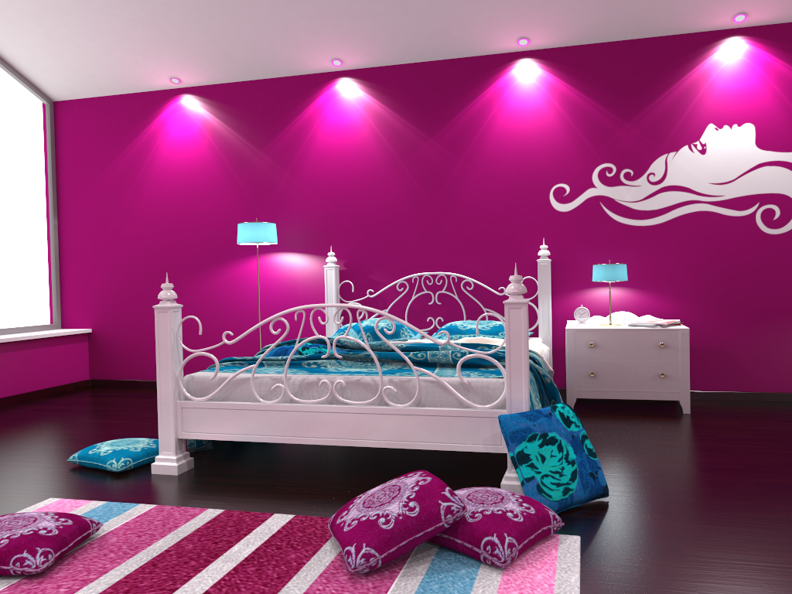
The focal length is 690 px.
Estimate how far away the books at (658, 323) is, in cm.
445.6
